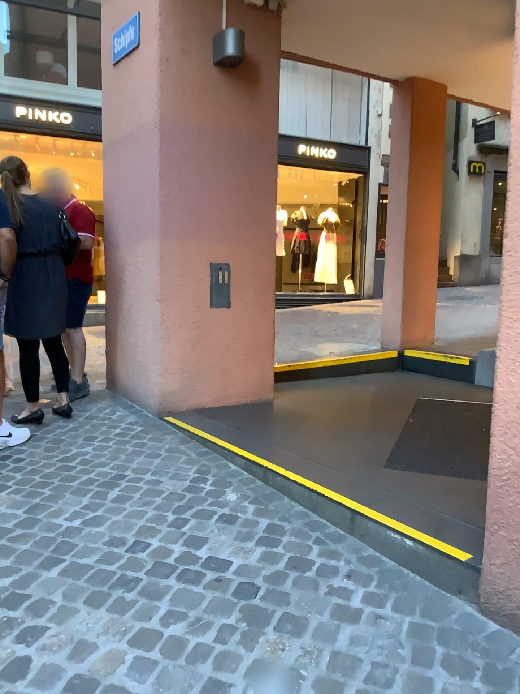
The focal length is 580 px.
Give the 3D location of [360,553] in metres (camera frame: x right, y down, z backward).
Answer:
(0.38, 0.79, -2.14)

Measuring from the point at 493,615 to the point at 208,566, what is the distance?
3.10 ft

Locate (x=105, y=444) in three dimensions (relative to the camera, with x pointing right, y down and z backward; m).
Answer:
(-0.86, 0.59, -3.26)

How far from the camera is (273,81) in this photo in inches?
156

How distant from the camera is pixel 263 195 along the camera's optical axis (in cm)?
405

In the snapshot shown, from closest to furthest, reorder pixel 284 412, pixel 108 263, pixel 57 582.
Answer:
pixel 57 582 < pixel 284 412 < pixel 108 263

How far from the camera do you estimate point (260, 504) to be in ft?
8.33

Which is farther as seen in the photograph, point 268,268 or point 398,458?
point 268,268

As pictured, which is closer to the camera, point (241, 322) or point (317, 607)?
point (317, 607)

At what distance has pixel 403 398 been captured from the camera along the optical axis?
170 inches

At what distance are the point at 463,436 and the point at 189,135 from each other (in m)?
2.48

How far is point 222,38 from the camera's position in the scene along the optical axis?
3.60m

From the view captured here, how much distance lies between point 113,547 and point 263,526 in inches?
23.1

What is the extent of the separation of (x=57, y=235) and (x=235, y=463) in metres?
1.77

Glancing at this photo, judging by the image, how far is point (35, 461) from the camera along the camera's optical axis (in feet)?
9.99

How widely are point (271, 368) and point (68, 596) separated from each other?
8.58 feet

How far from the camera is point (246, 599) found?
1.89 meters

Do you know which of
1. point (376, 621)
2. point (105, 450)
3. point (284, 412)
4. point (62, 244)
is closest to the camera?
point (376, 621)

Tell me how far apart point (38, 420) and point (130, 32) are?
258 cm

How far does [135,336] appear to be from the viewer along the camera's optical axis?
392 cm

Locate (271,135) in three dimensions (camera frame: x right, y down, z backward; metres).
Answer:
(0.08, -1.41, -4.01)

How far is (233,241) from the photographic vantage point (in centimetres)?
395
